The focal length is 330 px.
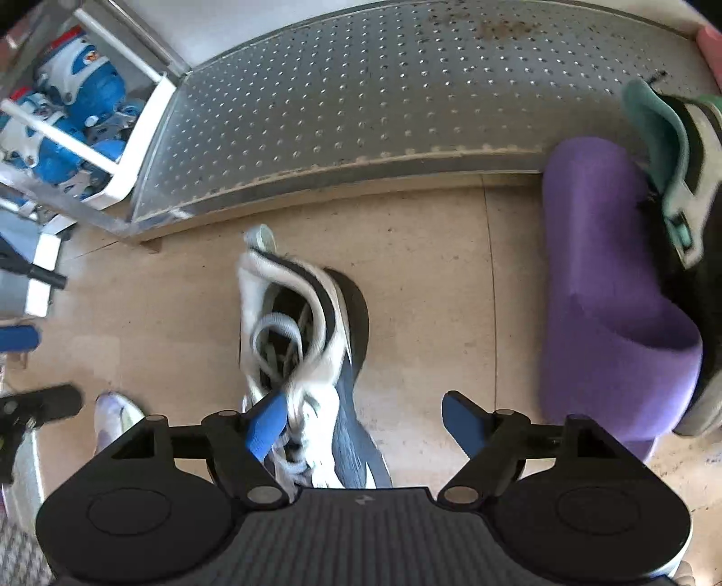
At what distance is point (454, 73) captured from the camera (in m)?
0.266

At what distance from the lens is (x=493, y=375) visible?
233mm

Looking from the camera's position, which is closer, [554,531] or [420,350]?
[554,531]

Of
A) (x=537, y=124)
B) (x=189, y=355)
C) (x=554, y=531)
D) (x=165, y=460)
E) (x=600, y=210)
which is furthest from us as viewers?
(x=189, y=355)

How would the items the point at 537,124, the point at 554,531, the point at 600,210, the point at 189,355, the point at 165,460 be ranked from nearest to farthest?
the point at 554,531, the point at 165,460, the point at 600,210, the point at 537,124, the point at 189,355

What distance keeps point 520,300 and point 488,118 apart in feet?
0.548

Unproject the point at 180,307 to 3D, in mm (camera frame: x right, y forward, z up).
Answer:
(-198, 328, 10)

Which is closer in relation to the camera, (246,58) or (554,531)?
(554,531)

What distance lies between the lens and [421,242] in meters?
0.263

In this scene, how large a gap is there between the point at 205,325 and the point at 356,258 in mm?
167

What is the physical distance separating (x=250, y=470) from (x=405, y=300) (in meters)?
0.209

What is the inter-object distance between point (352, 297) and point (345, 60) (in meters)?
0.283

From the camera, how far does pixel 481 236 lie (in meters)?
0.250

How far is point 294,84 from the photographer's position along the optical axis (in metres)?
0.316

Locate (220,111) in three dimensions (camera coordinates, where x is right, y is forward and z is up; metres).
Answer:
(-0.181, 0.343, 0.263)

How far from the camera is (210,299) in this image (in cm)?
31.6

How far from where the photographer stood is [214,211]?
1.003ft

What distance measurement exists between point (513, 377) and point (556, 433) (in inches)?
6.31

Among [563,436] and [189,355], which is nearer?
[563,436]

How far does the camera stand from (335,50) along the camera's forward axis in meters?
0.313

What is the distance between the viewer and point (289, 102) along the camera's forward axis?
0.311 meters

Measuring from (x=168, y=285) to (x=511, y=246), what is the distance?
0.355m

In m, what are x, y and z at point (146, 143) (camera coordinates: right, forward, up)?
(-0.288, 0.336, 0.232)
